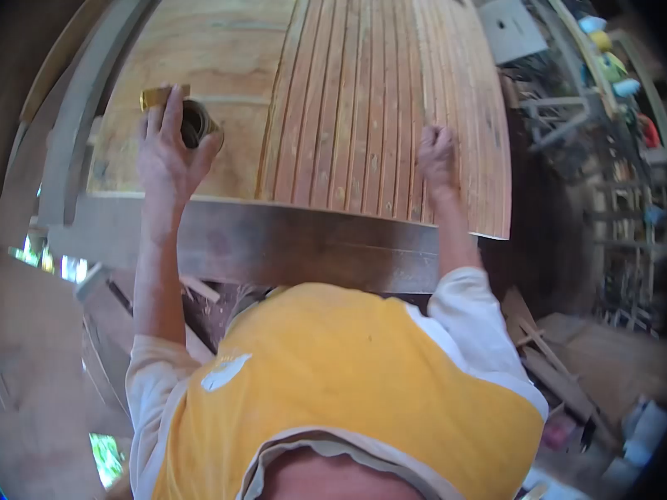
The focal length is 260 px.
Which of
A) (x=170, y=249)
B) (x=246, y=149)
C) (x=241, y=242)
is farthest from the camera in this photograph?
(x=241, y=242)

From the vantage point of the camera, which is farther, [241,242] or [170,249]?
[241,242]

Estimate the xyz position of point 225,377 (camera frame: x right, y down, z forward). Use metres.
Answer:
(-0.106, 0.129, 0.217)

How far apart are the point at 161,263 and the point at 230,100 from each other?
32.5cm

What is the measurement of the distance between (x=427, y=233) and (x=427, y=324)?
0.380m

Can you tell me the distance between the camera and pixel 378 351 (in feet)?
0.713

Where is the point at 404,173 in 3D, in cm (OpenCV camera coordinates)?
(14.1, -15.0, 47.7)

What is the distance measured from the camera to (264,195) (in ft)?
1.396

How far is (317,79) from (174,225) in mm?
385

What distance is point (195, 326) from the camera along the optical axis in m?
1.162

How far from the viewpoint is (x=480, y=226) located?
53.2 centimetres

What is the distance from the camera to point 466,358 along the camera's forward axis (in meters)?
0.207

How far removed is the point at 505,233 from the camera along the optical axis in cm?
55.1

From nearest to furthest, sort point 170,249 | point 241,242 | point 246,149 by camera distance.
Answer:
point 170,249, point 246,149, point 241,242

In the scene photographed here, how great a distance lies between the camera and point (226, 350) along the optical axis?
0.886ft

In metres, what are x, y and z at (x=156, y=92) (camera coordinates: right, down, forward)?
(-0.199, -0.185, 0.200)

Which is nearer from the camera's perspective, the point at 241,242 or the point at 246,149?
the point at 246,149

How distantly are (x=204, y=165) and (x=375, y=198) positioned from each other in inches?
12.07

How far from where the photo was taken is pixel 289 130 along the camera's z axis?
0.426 m

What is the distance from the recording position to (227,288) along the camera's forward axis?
49.72 inches

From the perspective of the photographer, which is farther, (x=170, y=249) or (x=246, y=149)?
(x=246, y=149)

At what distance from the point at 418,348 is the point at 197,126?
1.233 feet

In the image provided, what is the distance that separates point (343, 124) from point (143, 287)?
43.5 cm
